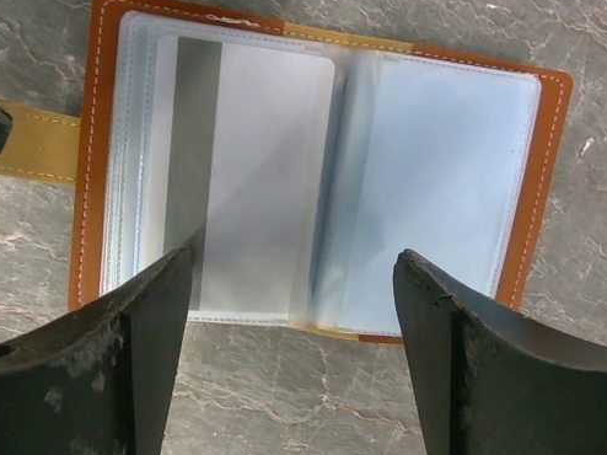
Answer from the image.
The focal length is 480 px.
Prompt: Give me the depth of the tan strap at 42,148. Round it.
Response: 15 centimetres

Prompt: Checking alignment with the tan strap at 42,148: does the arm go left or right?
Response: left

